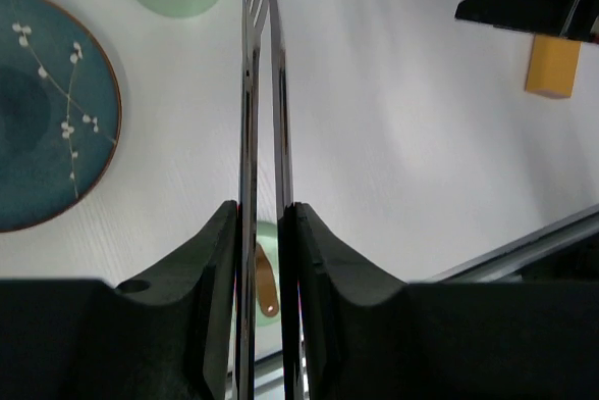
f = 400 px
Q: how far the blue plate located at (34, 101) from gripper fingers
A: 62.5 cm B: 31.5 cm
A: B
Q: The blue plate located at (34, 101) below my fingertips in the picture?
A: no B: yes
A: A
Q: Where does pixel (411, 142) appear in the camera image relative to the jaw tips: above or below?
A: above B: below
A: A
